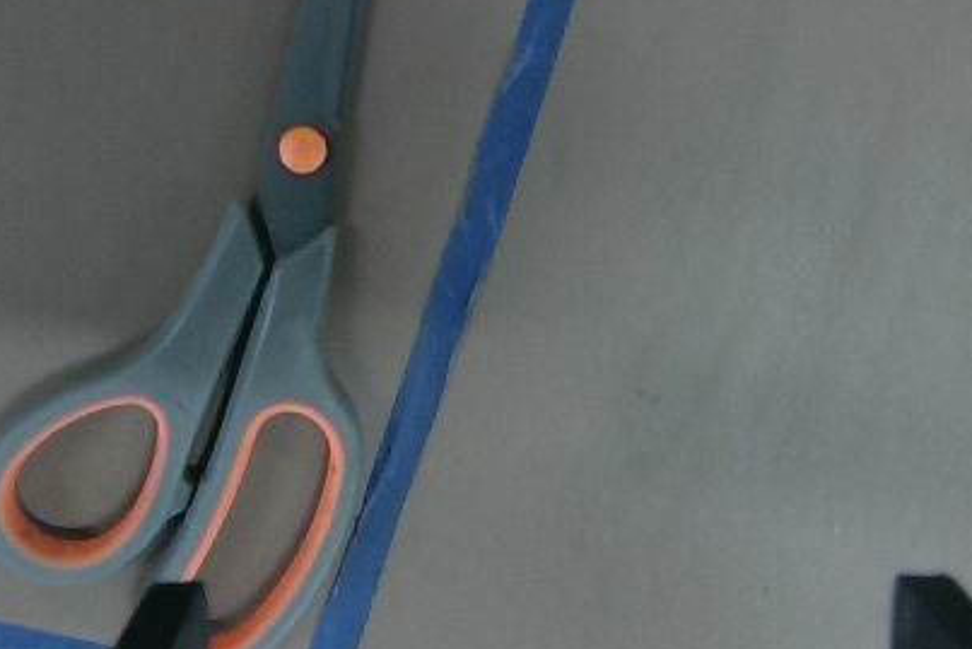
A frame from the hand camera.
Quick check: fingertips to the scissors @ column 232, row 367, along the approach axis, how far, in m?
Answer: 0.09 m
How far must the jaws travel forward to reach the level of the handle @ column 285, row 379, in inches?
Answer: 3 in
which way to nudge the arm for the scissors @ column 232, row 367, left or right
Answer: left
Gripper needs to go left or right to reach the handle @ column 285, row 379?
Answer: left
